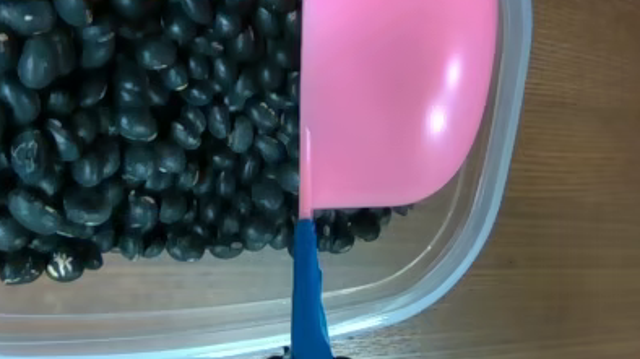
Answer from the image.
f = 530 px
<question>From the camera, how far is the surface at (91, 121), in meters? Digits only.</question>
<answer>0.118</answer>
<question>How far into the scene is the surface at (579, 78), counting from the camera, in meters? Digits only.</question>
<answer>0.272</answer>
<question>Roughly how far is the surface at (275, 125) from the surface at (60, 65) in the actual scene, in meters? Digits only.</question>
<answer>0.053</answer>
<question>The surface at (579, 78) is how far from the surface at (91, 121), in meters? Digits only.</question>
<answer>0.243</answer>
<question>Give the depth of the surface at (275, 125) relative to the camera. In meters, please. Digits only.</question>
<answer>0.139</answer>
